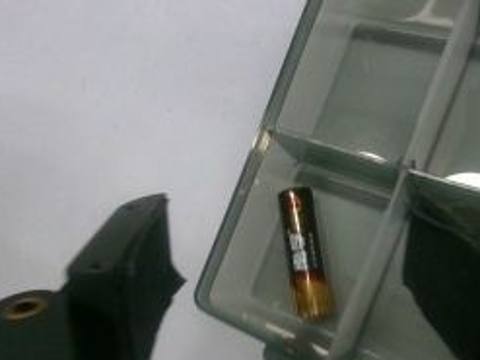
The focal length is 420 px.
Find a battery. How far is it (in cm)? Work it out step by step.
Pixel: (302, 246)
Opposite edges: (294, 187), (315, 318)
Apparent size = √((315 - 294)² + (318 - 187)²) = 133 px
Physical size ≈ 5.0 cm
Depth = focal length · physical size / apparent size = 420 · 5.0 / 133 = 15.8 cm
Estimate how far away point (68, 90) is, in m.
0.24
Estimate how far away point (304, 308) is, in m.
0.16
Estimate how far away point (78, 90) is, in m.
0.24
